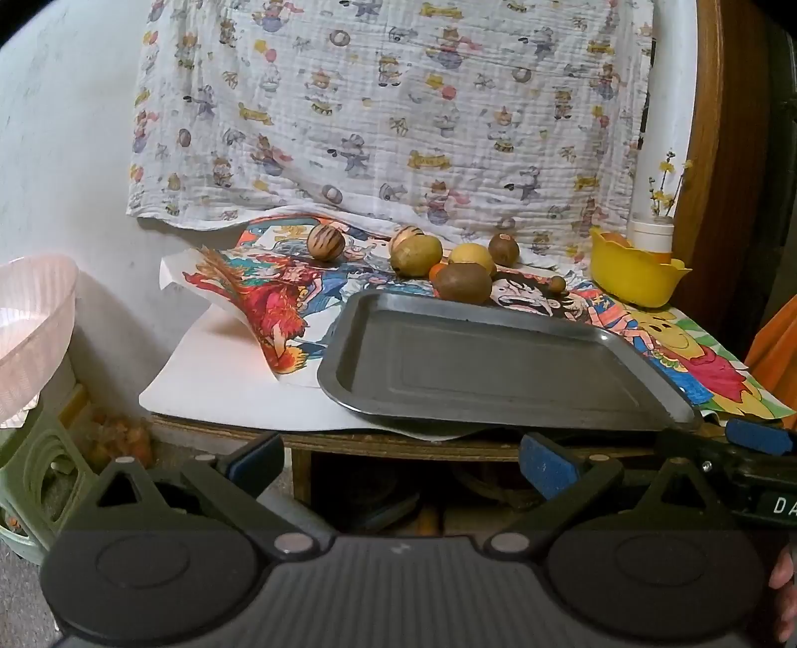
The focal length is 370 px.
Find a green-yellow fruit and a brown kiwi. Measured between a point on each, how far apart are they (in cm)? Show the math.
Green-yellow fruit: pixel (416, 255), depth ≈ 45.3 cm
Brown kiwi: pixel (462, 282), depth ≈ 40.2 cm
Gap in the image plane ≈ 6.4 cm
Depth gap = 45.3 − 40.2 = 5.1 cm
Total distance = √(gap in the image plane² + depth gap²) = √(6.4² + 5.1²) = 8.2 cm
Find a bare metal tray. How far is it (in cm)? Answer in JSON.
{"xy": [498, 369], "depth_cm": 30.0}
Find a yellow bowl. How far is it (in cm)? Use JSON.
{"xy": [635, 279], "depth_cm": 53.2}
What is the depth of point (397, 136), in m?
0.542
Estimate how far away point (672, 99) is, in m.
0.503
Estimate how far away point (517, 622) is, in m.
0.039
